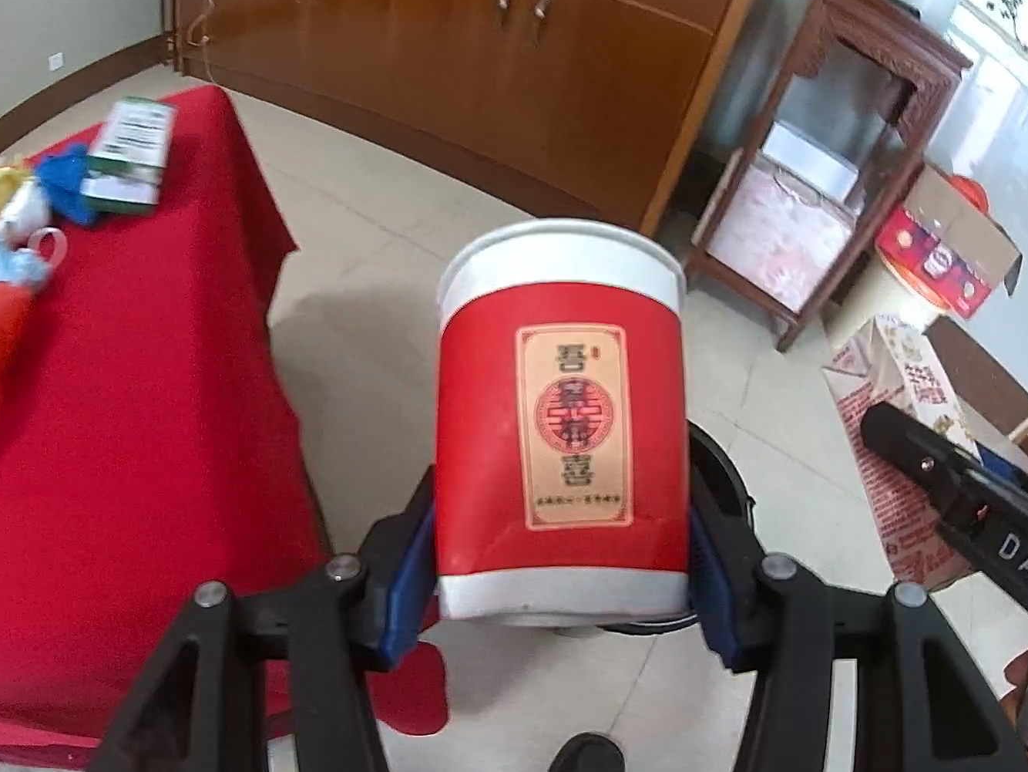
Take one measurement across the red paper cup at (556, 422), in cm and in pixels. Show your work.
Real size ≈ 5.2 cm
Edge pixels: (437, 424), (686, 421)
Size in the image = sqrt((686 - 437)^2 + (424 - 421)^2) = 249 px
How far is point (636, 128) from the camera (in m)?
0.828
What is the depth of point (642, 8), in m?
0.666
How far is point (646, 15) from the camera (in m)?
0.672
